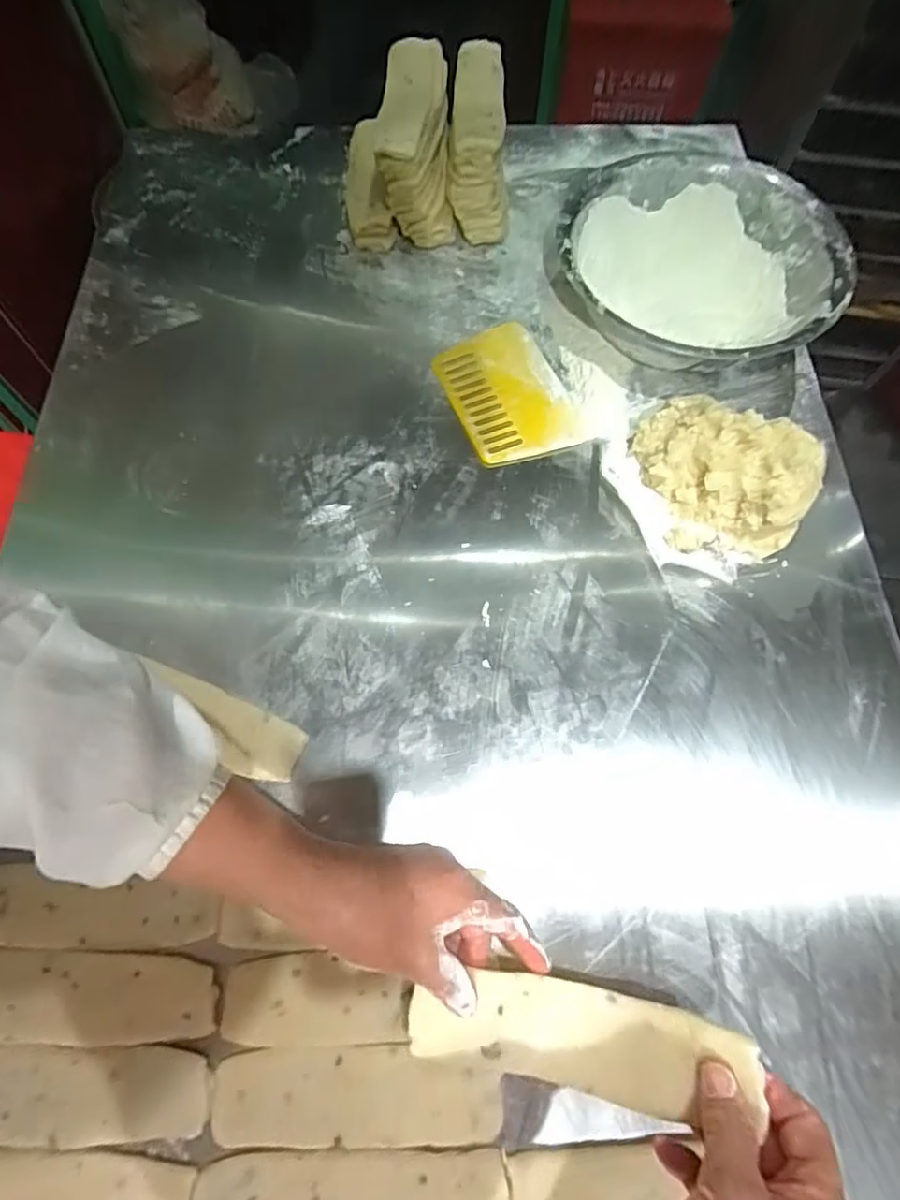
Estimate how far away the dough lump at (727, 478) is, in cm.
53.2
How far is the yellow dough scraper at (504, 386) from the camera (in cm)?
60.6
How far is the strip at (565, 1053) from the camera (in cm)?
33.5
